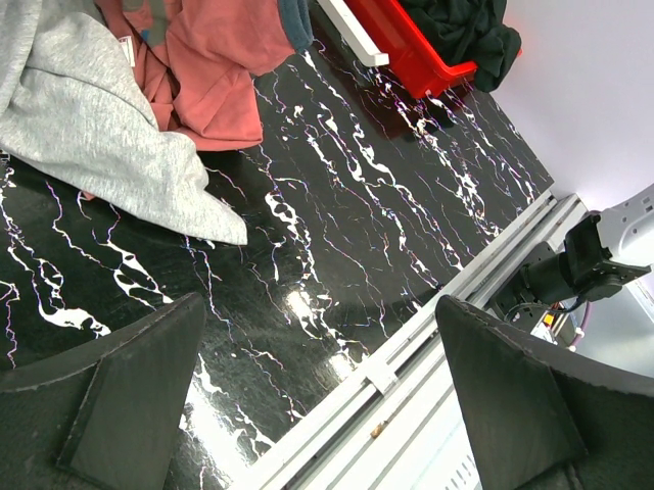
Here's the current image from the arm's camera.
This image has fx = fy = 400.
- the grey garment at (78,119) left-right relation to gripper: left
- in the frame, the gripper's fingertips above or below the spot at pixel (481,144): below
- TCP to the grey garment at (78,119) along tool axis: 7 inches
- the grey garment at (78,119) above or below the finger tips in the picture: above
